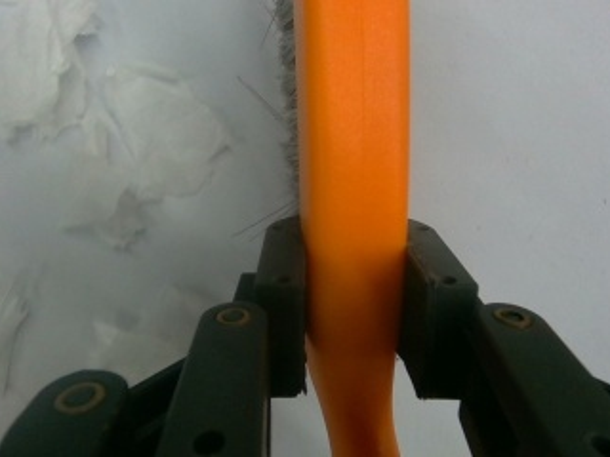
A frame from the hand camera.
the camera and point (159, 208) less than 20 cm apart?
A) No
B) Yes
B
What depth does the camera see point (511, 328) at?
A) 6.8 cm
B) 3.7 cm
A
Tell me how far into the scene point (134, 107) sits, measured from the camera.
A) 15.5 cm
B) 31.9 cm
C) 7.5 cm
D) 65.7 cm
A
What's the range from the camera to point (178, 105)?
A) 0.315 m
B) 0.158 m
B
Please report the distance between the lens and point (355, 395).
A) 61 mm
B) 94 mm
B
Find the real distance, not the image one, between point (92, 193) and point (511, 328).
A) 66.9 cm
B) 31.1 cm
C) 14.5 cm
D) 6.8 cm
C
